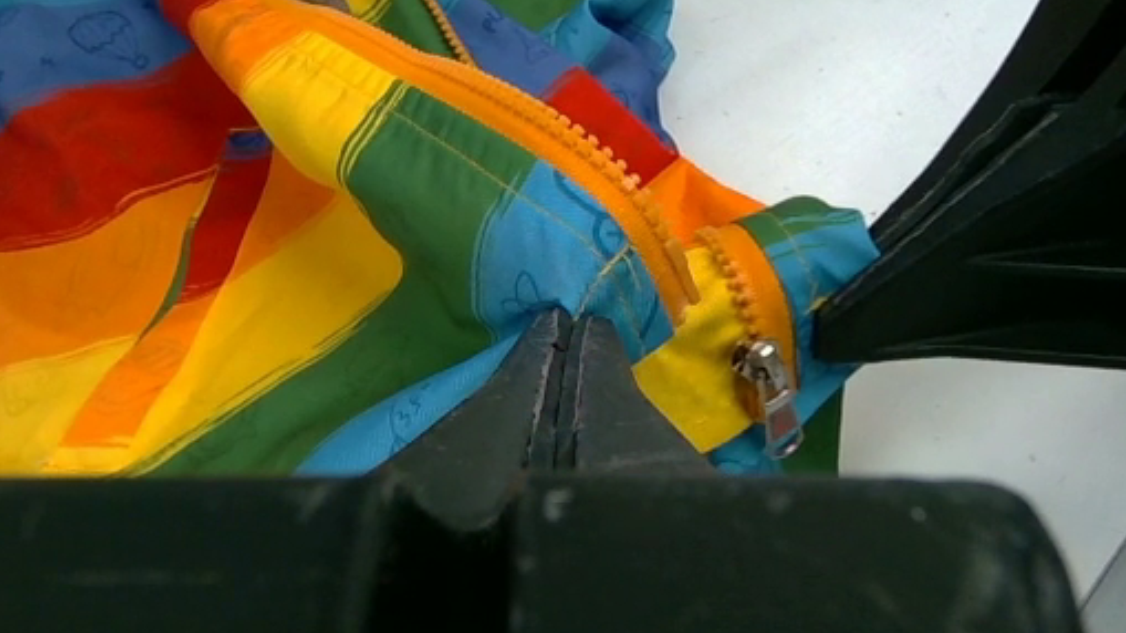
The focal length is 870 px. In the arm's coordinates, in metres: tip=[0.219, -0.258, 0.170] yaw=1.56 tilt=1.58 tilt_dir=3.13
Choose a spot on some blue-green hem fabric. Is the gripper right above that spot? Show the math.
Blue-green hem fabric: pixel (496, 297)
Where the gripper would land: (576, 336)
Gap right in the picture ≈ -0.014 m
Gap up in the picture ≈ 0.008 m
Picture right, in the arm's axes = (cos(yaw), sin(yaw)) = (cos(1.56), sin(1.56)) = (0.011, 1.000)
Picture up, in the arm's axes = (-sin(yaw), cos(yaw)) = (-1.000, 0.011)
Move = gap right × picture right + gap up × picture up = -0.014 × (0.011, 1.000) + 0.008 × (-1.000, 0.011) = (-0.008, -0.014) m
Target = tip + move = (0.219, -0.258) + (-0.008, -0.014) = (0.211, -0.272) m
Distance to move = √((-0.008)² + (-0.014)²) = 0.016 m
Lined up (within 0.02 m)? 0.016 < 0.02, so yes
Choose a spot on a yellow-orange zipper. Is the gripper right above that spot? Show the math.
Yellow-orange zipper: pixel (514, 111)
Where the gripper would land: (576, 336)
Gap right in the picture ≈ -0.015 m
Gap up in the picture ≈ 0.041 m
Picture right, in the arm's axes = (cos(yaw), sin(yaw)) = (cos(1.56), sin(1.56)) = (0.011, 1.000)
Picture up, in the arm's axes = (-sin(yaw), cos(yaw)) = (-1.000, 0.011)
Move = gap right × picture right + gap up × picture up = -0.015 × (0.011, 1.000) + 0.041 × (-1.000, 0.011) = (-0.041, -0.015) m
Target = tip + move = (0.219, -0.258) + (-0.041, -0.015) = (0.178, -0.273) m
Distance to move = √((-0.041)² + (-0.015)²) = 0.044 m
Lined up (within 0.02 m)? 0.044 ≥ 0.02, so no
